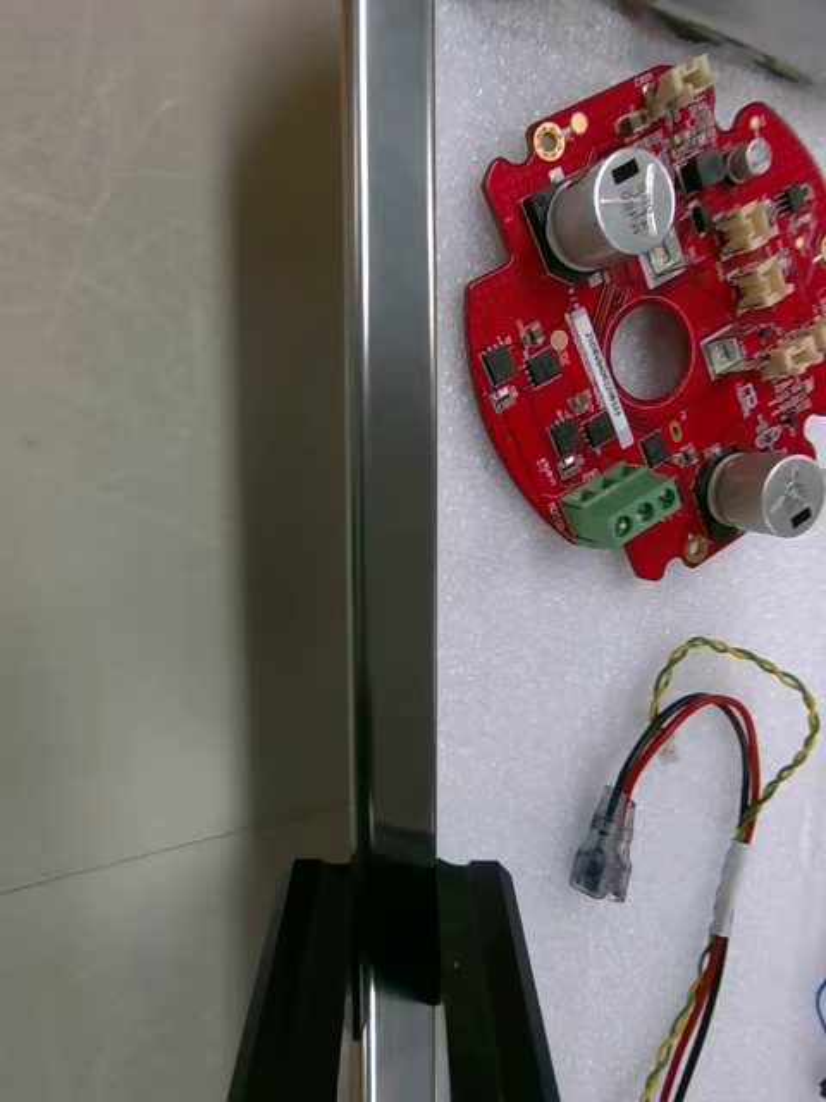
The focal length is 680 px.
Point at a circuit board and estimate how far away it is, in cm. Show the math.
Position in the image: (740, 262)
Edges: (646, 73), (646, 577)
Size in the image = 577 − 73 = 504 px
Actual size ≈ 11.0 cm
Distance from the camera = focal length × actual size / size in the image = 680 × 11.0 / 504 = 14.8 cm
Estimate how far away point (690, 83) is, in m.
0.14
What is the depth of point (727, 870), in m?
0.19
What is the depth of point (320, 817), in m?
0.14
